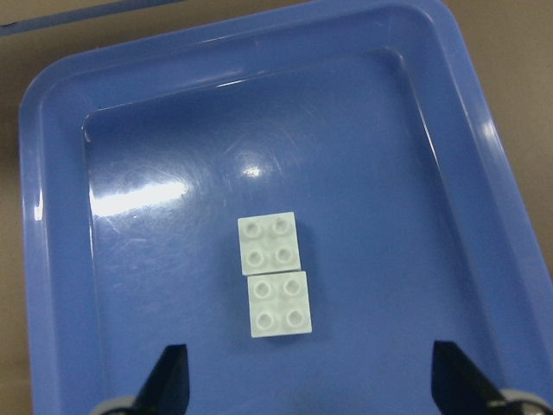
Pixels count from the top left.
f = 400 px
required lateral move for the block at x=277, y=296: Left
required lateral move for the blue tray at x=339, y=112: Right
the blue tray vertical displacement from fingertip boresight, wrist camera: Up by 0.107 meters
gripper-frame up/down to the block at x=277, y=296: Up by 0.004 meters
